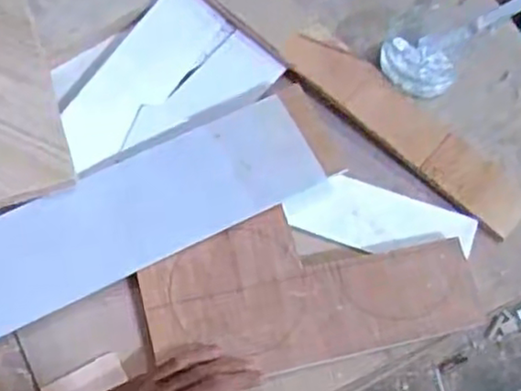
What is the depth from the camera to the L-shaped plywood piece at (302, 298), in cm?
61.5
